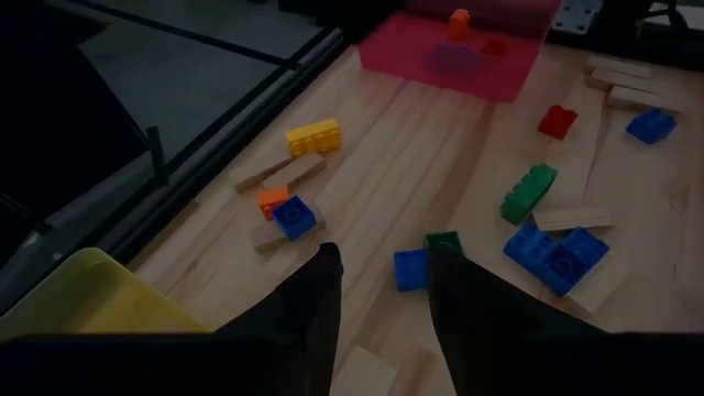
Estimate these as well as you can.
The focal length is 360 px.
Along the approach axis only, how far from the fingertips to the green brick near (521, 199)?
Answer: 22.9 cm.
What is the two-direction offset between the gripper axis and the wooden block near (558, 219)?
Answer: It's 18.9 cm right and 8.0 cm down.
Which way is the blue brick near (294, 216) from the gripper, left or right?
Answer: Hmm, left.
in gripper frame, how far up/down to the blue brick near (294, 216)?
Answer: The gripper should go 7.8 cm down.
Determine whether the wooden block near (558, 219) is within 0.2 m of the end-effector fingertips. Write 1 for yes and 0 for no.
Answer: 0
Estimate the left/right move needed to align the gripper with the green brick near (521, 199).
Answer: Probably 15.2 cm right.
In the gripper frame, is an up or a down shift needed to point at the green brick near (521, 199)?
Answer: It's down.
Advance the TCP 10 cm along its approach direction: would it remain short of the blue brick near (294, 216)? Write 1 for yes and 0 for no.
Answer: 1
